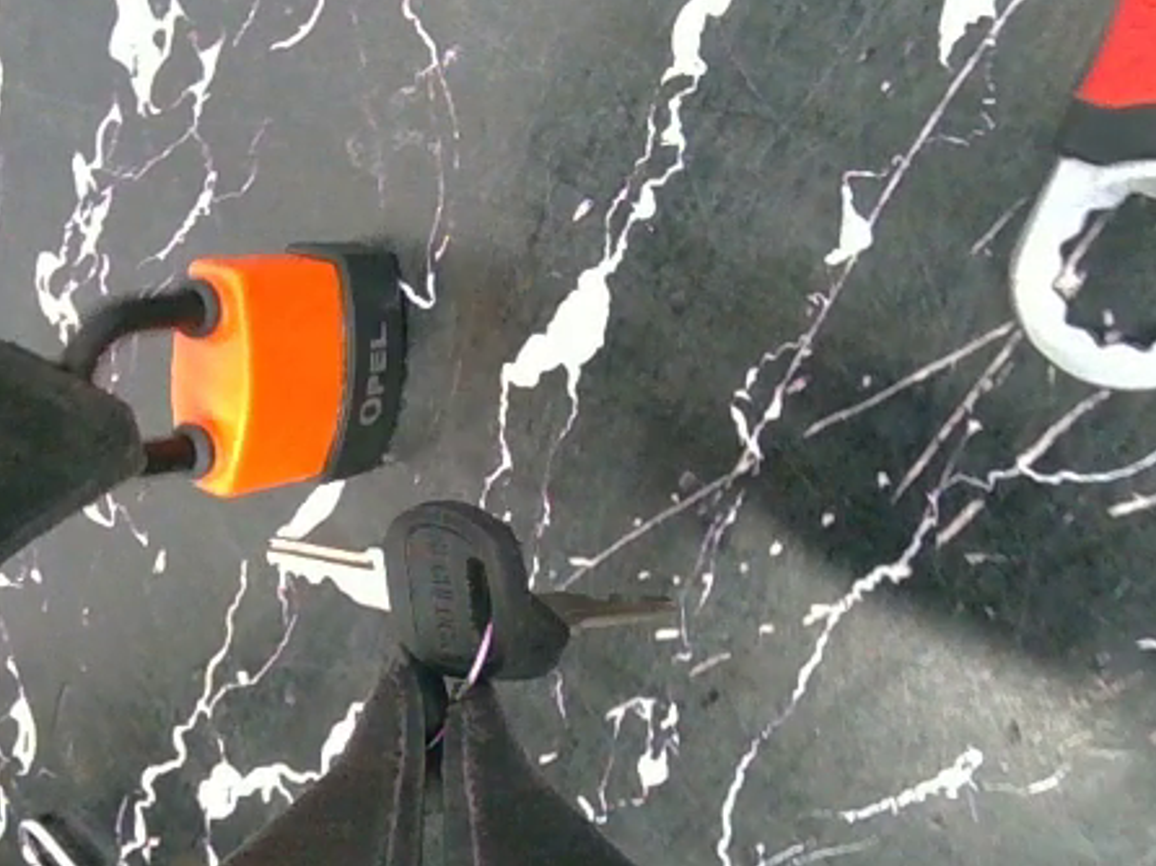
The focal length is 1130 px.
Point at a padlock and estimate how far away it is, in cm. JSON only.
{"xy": [286, 369], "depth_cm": 20.1}
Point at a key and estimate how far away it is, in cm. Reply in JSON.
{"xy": [454, 558], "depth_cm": 13.5}
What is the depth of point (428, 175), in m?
0.213
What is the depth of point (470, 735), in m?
0.119
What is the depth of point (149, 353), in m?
0.271
